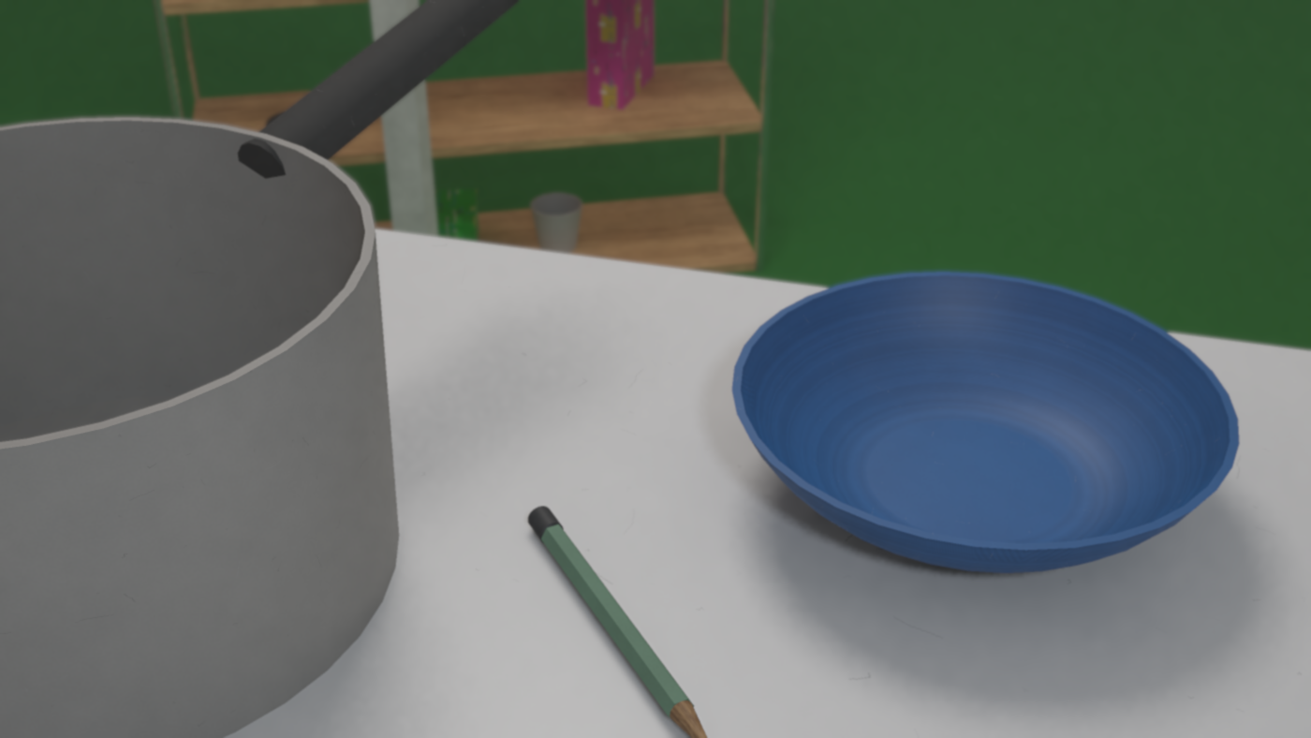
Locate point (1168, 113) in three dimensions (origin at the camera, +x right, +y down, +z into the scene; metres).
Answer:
(1.025, -0.510, 3.106)

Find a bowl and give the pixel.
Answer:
[984,419]

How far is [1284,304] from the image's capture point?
2467 mm

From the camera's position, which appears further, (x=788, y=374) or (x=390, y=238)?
(x=390, y=238)

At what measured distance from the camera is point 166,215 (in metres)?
0.549

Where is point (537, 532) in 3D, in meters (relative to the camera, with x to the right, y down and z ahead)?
(-0.039, 0.054, 0.518)

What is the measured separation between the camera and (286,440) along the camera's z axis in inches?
16.46

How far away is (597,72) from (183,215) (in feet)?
6.345

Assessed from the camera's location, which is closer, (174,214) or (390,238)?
(174,214)

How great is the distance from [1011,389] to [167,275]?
0.314 meters

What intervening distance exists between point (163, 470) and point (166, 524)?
0.055 feet

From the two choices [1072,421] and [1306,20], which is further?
[1306,20]

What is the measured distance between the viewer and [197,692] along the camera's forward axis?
1.419 ft

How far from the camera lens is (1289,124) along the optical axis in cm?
306.3

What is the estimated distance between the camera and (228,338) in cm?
57.1

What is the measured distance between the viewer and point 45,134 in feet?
1.738

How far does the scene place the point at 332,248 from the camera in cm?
51.6

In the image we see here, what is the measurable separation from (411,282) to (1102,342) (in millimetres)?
289
